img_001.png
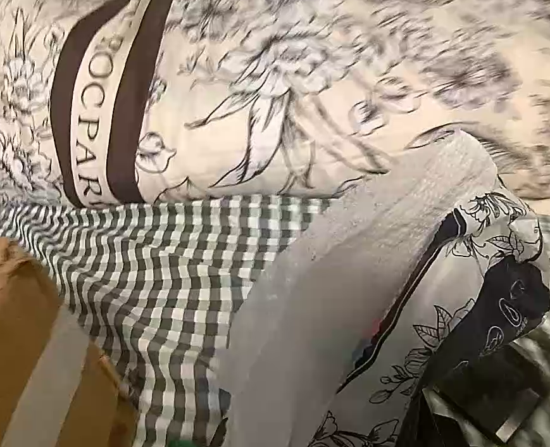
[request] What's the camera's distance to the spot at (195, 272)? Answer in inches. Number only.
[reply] 12.6
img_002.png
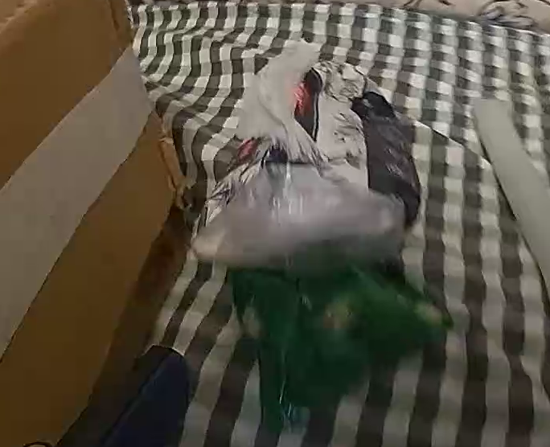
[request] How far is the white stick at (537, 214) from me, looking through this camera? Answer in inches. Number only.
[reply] 8.6
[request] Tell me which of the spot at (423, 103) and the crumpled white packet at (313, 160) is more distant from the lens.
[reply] spot at (423, 103)
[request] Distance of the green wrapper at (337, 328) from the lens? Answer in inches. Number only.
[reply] 7.0
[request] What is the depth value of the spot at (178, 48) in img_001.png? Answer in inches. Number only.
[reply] 15.9
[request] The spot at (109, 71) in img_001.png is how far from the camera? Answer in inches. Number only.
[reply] 15.1
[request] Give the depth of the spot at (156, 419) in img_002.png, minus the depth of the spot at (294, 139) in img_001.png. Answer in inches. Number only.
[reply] -10.1
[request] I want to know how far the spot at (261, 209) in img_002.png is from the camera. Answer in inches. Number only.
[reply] 7.0
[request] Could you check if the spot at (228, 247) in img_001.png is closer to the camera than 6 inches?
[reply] No
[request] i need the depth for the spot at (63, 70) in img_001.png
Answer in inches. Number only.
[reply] 15.1
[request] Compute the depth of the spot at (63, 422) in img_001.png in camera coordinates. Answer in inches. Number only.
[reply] 5.8
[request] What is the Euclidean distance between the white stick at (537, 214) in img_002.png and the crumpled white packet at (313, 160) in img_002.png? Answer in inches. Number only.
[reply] 4.8
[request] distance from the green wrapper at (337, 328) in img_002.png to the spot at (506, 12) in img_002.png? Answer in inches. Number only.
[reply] 10.7
